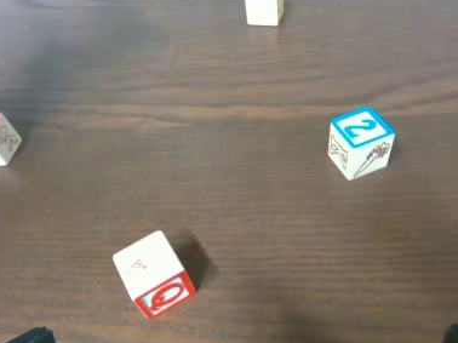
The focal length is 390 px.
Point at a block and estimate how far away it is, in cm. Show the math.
Position in the image: (152, 270)
Edges: (135, 242), (171, 308)
Size in pixels = sqrt((171 - 135)^2 + (308 - 242)^2) = 75 px
True size: about 4.1 cm
Depth = focal length * true size / size in pixels = 390 * 4.1 / 75 = 21.3 cm
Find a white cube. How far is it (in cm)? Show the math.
Position in the image: (361, 137)
Edges: (330, 154), (392, 129)
Size in pixels = sqrt((392 - 330)^2 + (154 - 129)^2) = 67 px
True size: about 4.2 cm
Depth = focal length * true size / size in pixels = 390 * 4.2 / 67 = 24.4 cm
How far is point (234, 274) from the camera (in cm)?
22.9
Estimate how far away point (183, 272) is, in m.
0.205
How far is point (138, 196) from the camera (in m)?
0.271
